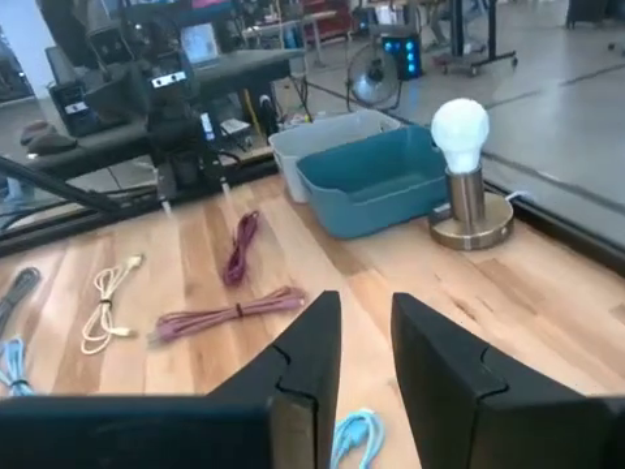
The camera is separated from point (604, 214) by 197.3 centimetres.
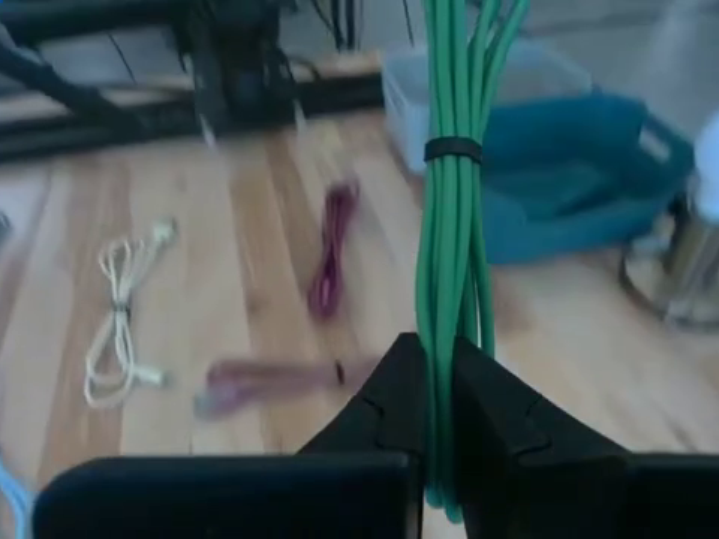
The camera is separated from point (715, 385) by 31.9 centimetres.
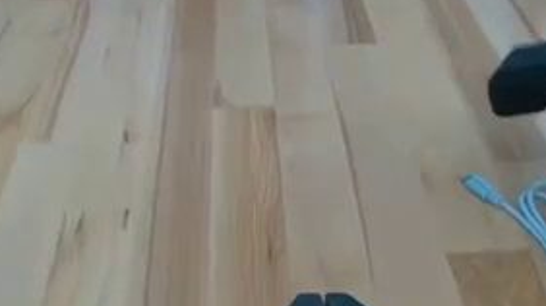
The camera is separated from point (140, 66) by 49.7 centimetres.
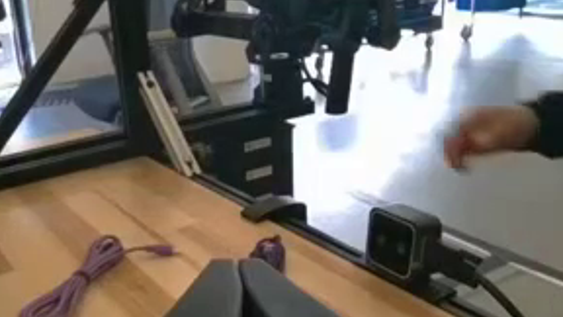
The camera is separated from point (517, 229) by 255.1 centimetres.
